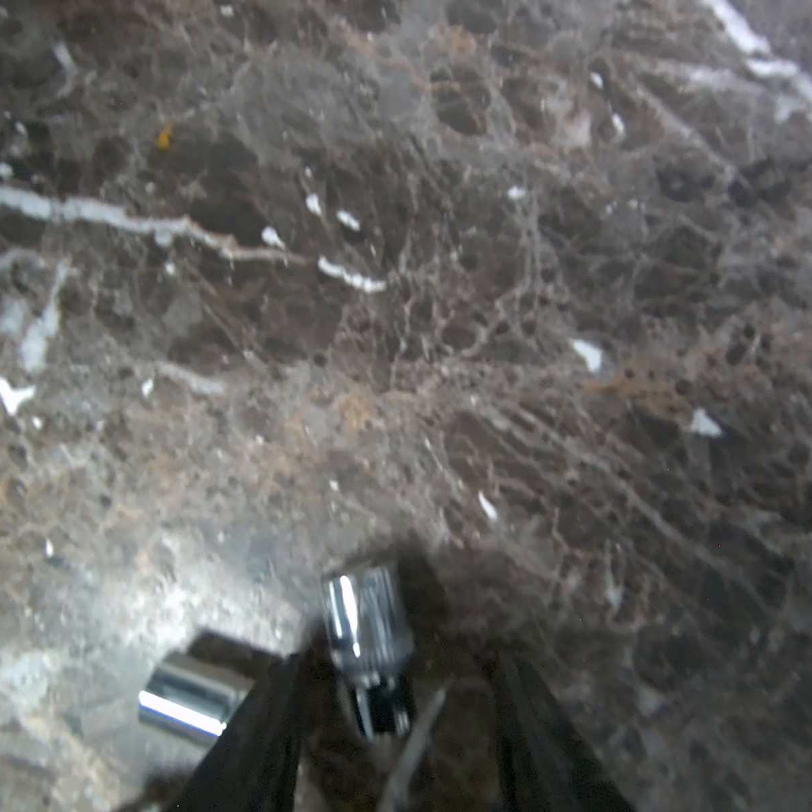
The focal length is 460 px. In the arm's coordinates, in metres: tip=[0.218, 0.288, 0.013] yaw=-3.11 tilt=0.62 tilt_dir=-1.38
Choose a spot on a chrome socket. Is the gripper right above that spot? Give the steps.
Chrome socket: pixel (366, 623)
Where the gripper would land: (394, 676)
Offset right in the picture ≈ -0.006 m
Offset up in the picture ≈ 0.012 m
Picture right, in the arm's axes = (cos(yaw), sin(yaw)) = (cos(-3.11), sin(-3.11)) = (-1.000, -0.032)
Picture up, in the arm's axes = (-sin(yaw), cos(yaw)) = (0.032, -1.000)
Move = offset right × picture right + offset up × picture up = -0.006 × (-1.000, -0.032) + 0.012 × (0.032, -1.000) = (0.006, -0.012) m
Goal = tip + move = (0.218, 0.288) + (0.006, -0.012) = (0.224, 0.276) m
Length of the move = √(0.006² + (-0.012)²) = 0.013 m
Lined up (within 0.02 m)? 0.013 < 0.02, so yes
